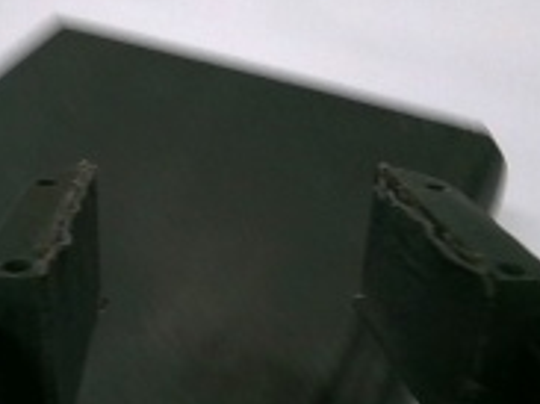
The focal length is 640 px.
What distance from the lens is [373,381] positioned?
124mm

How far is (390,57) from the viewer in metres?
0.259

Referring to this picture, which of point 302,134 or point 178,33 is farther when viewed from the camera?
point 178,33

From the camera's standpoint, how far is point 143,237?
14.8 cm

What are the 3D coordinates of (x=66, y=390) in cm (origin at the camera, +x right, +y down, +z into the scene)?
(-2.5, 2.3, 7.6)

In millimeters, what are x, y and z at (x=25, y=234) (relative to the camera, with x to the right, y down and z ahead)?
(-31, 4, 77)

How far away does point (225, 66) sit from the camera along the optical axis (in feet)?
0.634

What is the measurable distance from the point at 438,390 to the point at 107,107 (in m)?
0.130

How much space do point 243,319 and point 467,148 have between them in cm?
7.4

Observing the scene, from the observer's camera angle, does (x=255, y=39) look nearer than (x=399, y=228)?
No

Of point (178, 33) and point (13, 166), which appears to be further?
point (178, 33)

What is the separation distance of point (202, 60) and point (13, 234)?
12.9 cm

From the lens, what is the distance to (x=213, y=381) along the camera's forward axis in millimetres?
123

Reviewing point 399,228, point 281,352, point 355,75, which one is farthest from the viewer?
point 355,75

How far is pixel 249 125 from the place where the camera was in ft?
0.571

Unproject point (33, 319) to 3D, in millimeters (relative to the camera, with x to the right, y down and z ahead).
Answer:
(-26, 13, 69)

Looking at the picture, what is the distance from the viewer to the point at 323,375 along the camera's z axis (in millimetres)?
124

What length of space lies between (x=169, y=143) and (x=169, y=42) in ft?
0.383

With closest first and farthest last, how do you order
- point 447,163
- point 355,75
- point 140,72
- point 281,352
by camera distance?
point 281,352
point 447,163
point 140,72
point 355,75

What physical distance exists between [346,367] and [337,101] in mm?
81

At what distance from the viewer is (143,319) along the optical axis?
13.2 centimetres

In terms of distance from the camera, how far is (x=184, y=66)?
0.194m

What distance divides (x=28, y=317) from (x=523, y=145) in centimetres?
19.1
